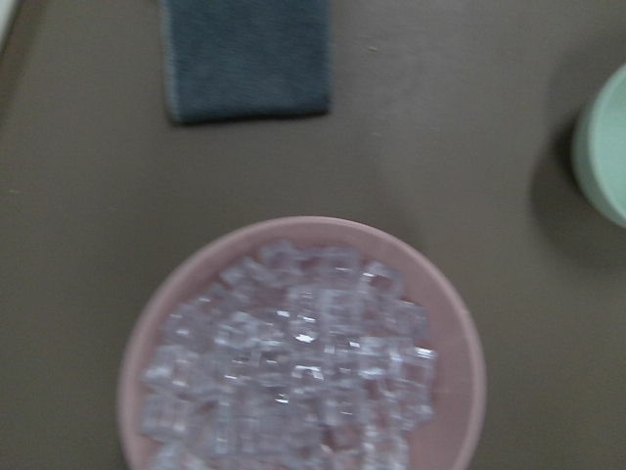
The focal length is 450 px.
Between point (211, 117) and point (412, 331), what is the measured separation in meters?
0.214

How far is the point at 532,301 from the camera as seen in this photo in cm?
35.1

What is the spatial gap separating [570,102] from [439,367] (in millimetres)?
233

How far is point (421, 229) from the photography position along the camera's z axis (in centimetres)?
35.1

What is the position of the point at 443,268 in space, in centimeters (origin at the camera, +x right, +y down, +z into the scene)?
(10.0, 2.7, 35.1)

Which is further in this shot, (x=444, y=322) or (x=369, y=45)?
(x=369, y=45)

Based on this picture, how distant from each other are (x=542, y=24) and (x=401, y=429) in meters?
0.326

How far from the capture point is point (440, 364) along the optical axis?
1.000ft

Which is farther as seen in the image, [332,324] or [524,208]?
[524,208]

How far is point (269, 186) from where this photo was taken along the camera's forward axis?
34.9 cm

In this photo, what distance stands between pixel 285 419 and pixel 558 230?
250 mm

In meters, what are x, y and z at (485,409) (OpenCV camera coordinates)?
(0.132, 0.135, 0.347)

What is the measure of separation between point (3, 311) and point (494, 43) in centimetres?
43.2

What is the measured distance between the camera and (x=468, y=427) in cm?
28.5

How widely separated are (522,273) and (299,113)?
0.697 ft

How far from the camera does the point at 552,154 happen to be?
356 mm

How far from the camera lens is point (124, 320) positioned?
344mm

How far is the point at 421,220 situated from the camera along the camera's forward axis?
0.351 metres

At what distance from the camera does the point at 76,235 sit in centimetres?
34.5

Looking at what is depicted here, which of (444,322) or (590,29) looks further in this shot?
(590,29)

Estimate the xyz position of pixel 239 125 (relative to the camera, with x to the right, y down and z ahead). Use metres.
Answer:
(-0.058, -0.083, 0.350)
